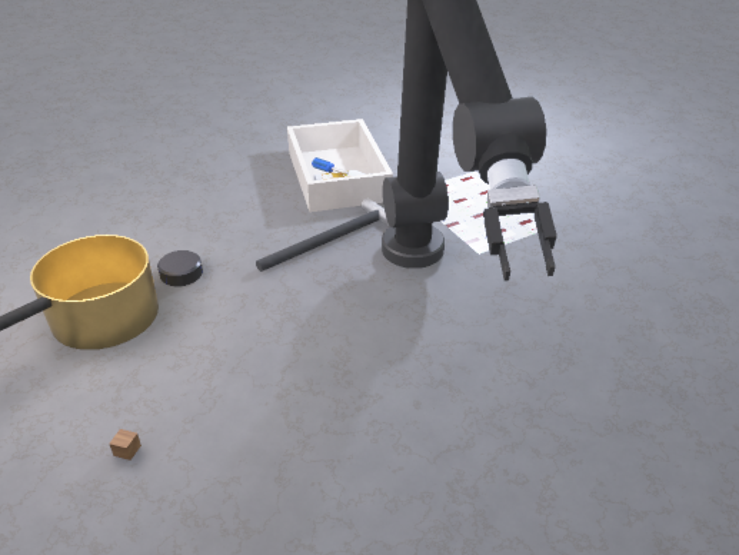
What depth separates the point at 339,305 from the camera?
1373 millimetres

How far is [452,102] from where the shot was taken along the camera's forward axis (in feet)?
6.992

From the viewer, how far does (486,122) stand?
1007 mm

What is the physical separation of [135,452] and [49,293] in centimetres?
41.3

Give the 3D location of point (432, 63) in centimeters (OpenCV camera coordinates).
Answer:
(10.7, -36.4, 119.1)

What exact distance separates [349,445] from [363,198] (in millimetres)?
712

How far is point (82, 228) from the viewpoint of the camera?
1.589 meters

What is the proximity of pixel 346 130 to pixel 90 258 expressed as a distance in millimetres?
761

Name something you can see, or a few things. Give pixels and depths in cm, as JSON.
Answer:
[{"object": "hammer", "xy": [325, 236], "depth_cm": 152.1}, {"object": "block", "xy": [125, 444], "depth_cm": 107.2}, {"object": "pot", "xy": [82, 281], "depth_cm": 139.8}, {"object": "can", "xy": [180, 268], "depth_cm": 141.2}]

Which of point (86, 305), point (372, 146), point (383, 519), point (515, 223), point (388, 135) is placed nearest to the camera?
point (383, 519)

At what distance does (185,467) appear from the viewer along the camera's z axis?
1074 millimetres

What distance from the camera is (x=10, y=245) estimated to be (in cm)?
153.7

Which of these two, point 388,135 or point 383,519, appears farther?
point 388,135

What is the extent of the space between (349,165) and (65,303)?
0.830 metres

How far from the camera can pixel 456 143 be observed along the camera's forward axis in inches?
42.79

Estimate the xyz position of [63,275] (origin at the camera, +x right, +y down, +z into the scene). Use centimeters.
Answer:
(-58.2, -0.4, 136.1)

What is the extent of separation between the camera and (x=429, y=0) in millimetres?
1081

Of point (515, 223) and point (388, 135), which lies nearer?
point (515, 223)
